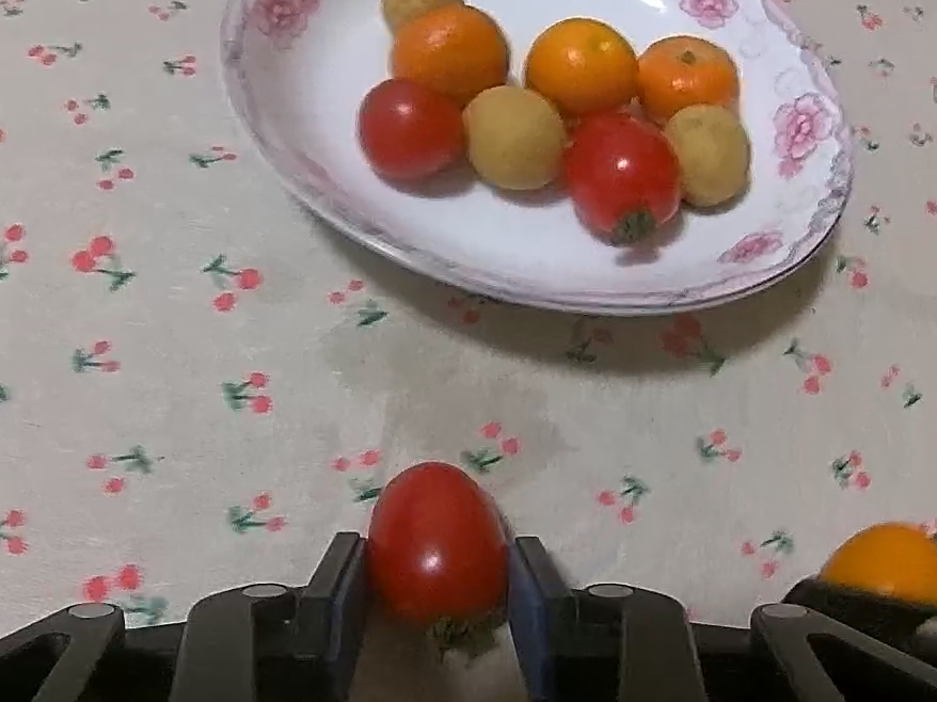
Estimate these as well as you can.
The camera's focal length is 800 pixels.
Jaw opening for the red tomato at pixel 435,530? No need to be exact. Tell me briefly.
Answer: Measured across, the red tomato at pixel 435,530 comes to 26mm.
How far is the white flowered plate at pixel 305,44 from where the picture was taken? No need to be exact. Use a full sentence.
Answer: From the look of it, the white flowered plate at pixel 305,44 is 226mm from the camera.
